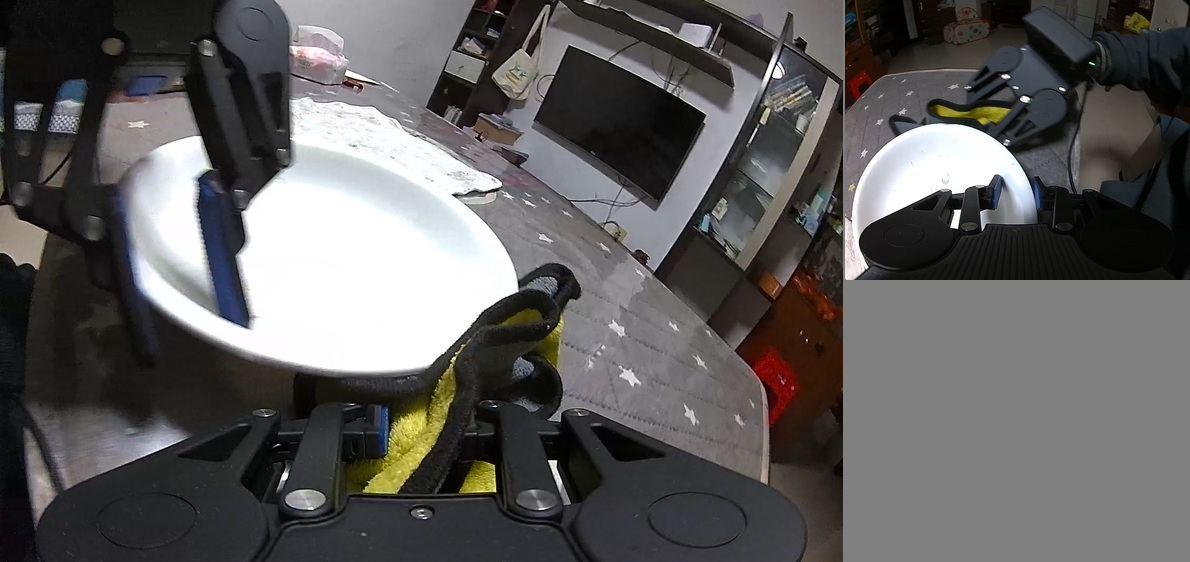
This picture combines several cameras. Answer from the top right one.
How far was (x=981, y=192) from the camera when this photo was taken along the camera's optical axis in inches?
4.21

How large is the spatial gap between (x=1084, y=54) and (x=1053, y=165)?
14.2 cm

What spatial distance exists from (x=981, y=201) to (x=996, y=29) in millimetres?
4328

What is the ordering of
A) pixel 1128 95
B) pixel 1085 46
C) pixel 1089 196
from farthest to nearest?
pixel 1128 95 > pixel 1085 46 > pixel 1089 196

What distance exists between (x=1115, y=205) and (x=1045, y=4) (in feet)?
14.636

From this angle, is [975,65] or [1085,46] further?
[975,65]

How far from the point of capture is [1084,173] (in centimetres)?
97.9

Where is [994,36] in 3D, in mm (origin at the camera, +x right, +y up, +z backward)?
(-467, 2191, -2858)

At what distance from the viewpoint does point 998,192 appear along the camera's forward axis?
12.5 cm

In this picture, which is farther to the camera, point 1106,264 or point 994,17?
point 994,17

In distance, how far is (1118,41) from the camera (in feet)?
0.668

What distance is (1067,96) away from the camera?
0.582 feet

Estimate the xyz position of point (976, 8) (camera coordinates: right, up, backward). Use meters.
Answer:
(-0.966, 3.194, -2.807)

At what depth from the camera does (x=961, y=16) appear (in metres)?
2.852

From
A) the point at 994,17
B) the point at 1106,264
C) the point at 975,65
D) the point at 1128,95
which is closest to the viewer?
the point at 1106,264

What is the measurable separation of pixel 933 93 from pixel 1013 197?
30.6 cm

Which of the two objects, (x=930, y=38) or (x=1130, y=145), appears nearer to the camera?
(x=1130, y=145)

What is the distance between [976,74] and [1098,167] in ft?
3.433

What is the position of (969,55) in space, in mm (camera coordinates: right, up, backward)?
(-729, 1346, -2191)

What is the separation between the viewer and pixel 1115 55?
8.11 inches

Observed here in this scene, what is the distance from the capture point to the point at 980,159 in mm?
170

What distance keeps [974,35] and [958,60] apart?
1.046 m

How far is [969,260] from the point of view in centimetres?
4.1
